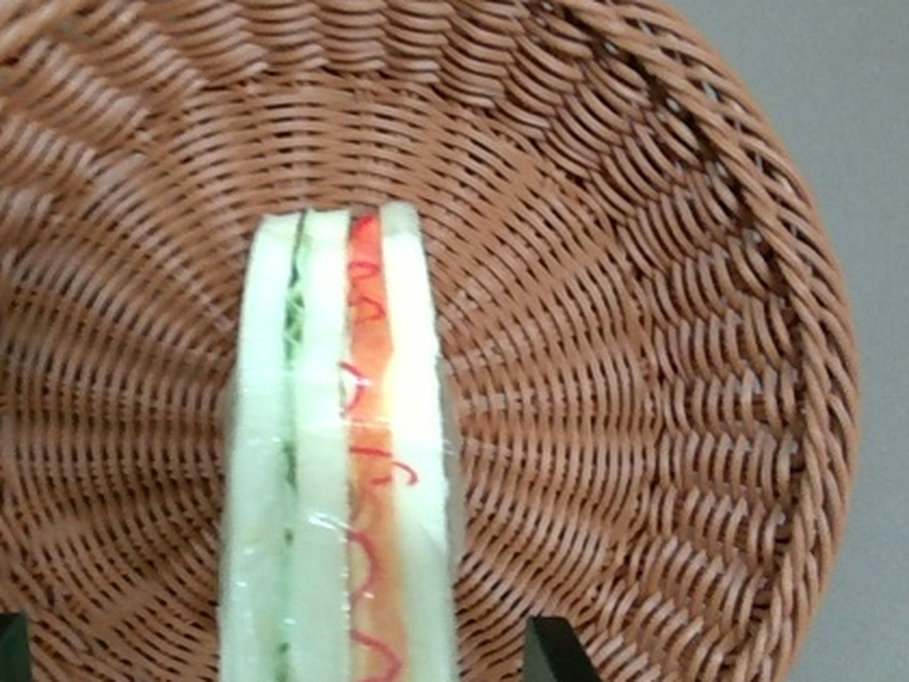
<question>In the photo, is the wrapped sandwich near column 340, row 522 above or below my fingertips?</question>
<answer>above</answer>
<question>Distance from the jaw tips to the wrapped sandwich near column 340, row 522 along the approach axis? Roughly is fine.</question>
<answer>2 cm</answer>
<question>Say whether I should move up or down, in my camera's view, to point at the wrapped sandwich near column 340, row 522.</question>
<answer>up</answer>
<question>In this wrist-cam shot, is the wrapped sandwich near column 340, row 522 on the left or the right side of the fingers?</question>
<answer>right</answer>
